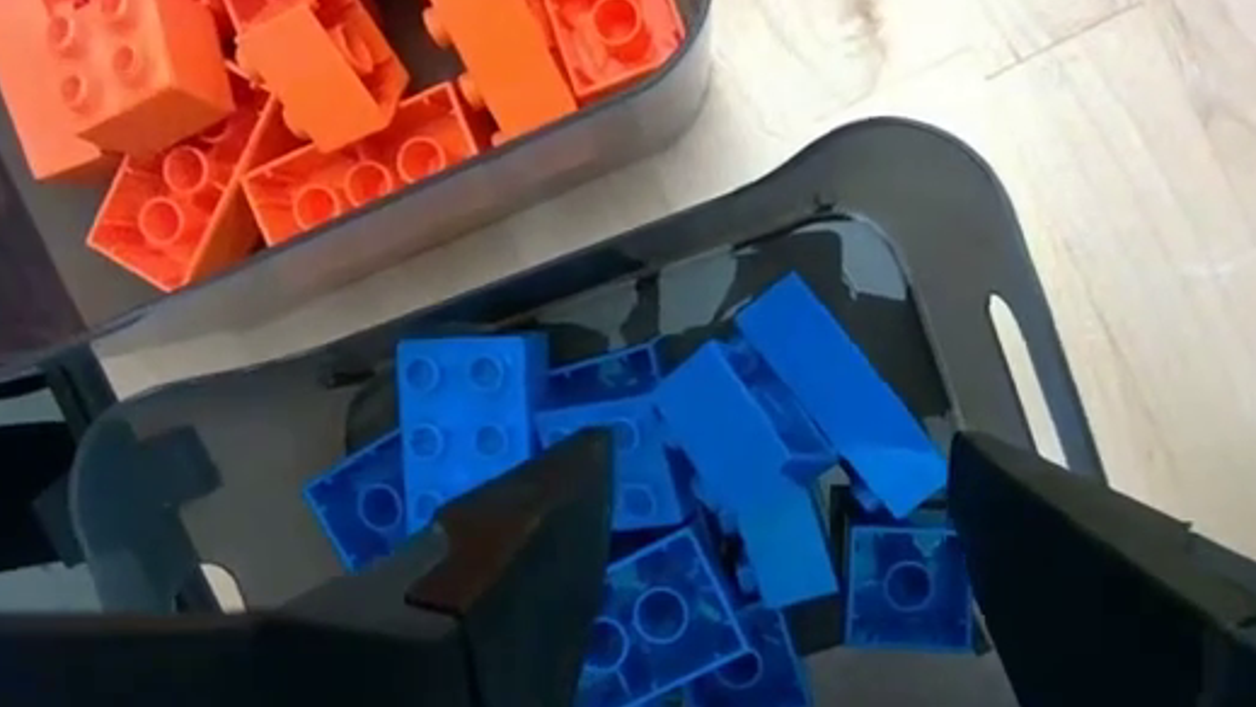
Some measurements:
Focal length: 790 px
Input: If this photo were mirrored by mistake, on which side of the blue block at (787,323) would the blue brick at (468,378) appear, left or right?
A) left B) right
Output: B
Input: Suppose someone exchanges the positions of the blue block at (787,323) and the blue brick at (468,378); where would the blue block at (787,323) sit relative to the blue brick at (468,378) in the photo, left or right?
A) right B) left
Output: B
